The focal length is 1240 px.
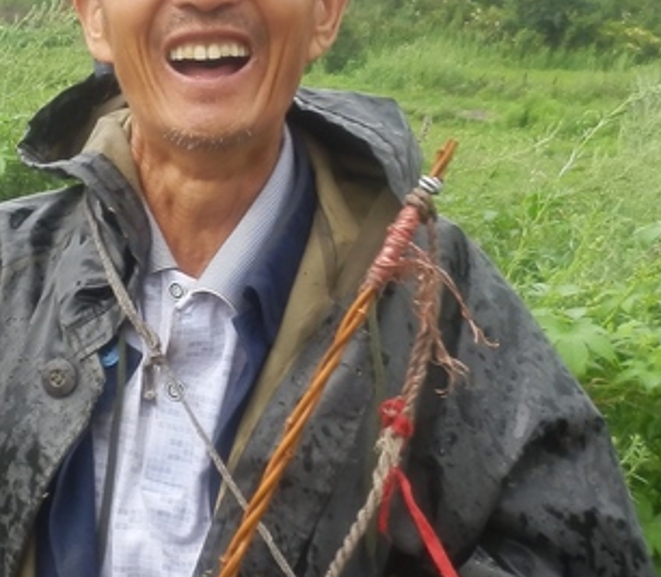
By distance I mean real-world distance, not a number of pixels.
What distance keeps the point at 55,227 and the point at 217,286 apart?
0.25m

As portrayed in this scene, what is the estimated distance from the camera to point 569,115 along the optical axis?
48.8 ft

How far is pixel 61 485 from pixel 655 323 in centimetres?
268

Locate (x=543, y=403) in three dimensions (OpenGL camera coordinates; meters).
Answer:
(0.22, -0.12, -1.32)

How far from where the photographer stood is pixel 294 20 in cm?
140

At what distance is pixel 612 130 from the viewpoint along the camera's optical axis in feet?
26.3

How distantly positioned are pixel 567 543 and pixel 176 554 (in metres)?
0.41

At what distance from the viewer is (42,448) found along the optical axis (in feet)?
4.24

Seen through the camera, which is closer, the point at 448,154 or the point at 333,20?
the point at 448,154

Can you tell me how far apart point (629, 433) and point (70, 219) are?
83.3 inches

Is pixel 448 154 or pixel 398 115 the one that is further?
pixel 398 115

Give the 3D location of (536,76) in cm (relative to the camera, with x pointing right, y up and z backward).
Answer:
(342, 350, -2149)

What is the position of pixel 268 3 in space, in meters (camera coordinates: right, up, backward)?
(-0.07, 0.31, -1.38)

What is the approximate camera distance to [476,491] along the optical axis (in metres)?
1.27

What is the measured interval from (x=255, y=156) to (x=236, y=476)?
1.25 feet

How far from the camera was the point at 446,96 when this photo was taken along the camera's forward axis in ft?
60.7

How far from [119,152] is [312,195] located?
0.23 m

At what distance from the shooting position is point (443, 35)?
23794 millimetres

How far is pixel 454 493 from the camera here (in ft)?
4.18

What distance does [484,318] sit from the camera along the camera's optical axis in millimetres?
1365

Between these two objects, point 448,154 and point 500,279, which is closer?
point 448,154
